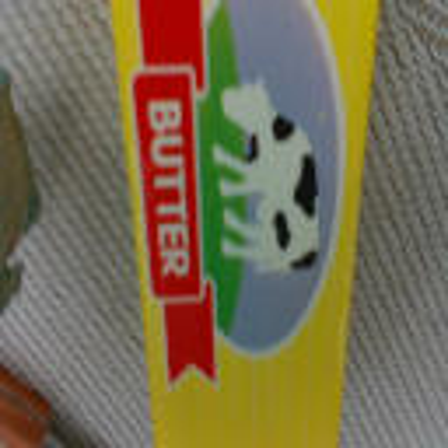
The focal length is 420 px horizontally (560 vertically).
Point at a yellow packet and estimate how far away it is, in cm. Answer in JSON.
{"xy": [246, 120], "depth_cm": 5.7}
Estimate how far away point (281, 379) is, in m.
0.071
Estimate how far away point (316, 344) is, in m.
0.069
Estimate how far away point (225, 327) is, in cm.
6.8
